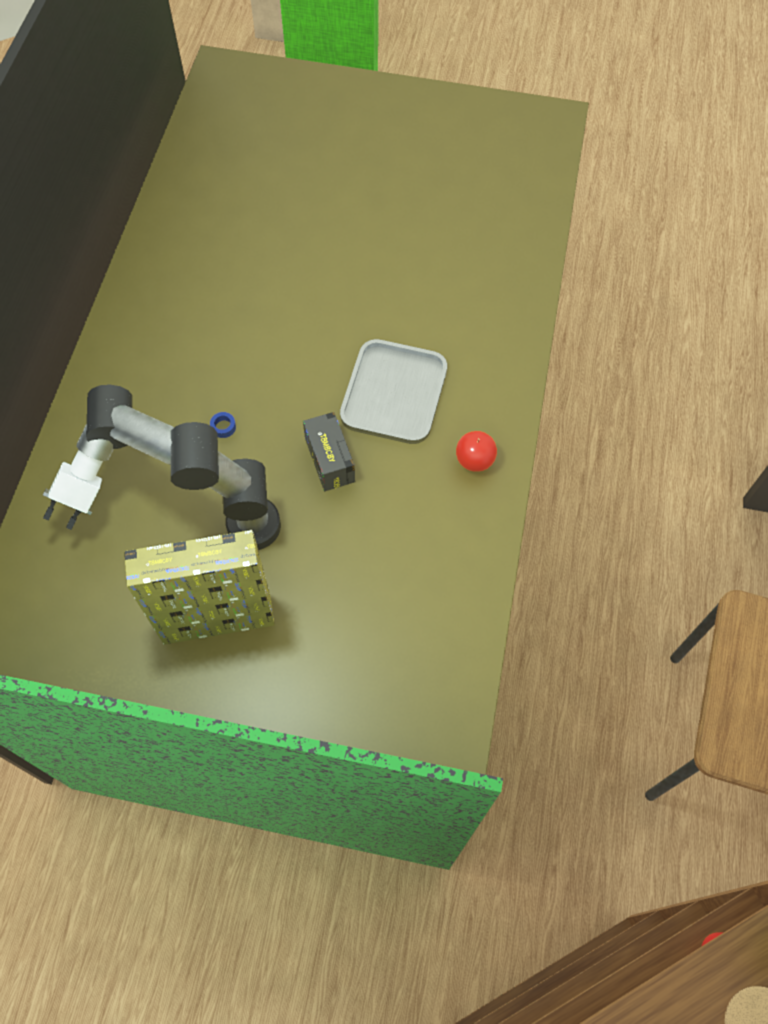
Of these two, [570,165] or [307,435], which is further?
[570,165]

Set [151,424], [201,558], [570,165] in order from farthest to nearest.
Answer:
1. [570,165]
2. [151,424]
3. [201,558]

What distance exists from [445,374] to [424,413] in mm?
99

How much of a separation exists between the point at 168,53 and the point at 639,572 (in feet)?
6.028

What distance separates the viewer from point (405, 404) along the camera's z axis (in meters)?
1.917

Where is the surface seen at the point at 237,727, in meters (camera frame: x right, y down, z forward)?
(-0.218, 0.320, 1.432)

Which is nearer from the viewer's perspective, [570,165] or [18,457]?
[18,457]

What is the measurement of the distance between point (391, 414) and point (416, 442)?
81mm

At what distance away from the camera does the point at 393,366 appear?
6.417 ft

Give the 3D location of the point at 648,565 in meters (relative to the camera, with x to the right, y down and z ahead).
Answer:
(0.754, 0.153, 2.747)

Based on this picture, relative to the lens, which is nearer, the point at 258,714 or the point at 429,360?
the point at 258,714

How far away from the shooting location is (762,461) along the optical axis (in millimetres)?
2898

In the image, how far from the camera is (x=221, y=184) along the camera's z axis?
7.122 feet

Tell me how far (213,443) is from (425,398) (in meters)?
0.540

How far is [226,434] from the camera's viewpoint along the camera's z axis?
6.146ft

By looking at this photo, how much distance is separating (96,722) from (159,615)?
19.6cm

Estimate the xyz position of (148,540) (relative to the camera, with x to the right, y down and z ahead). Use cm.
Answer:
(-43.7, 5.3, 178.7)

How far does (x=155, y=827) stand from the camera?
2425mm

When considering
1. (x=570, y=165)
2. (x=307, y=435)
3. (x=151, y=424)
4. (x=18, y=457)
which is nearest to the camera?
(x=151, y=424)

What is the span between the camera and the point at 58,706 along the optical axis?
149.0cm

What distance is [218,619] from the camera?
5.375 ft

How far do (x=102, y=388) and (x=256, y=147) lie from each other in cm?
89.0

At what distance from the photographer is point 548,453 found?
290.4cm
